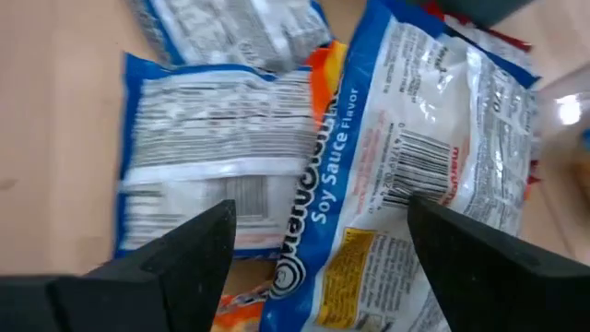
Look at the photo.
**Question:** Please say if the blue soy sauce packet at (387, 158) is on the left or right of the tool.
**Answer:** Pretty sure it's right.

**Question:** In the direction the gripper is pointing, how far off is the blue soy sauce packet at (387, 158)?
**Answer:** Looks like 1.1 cm.

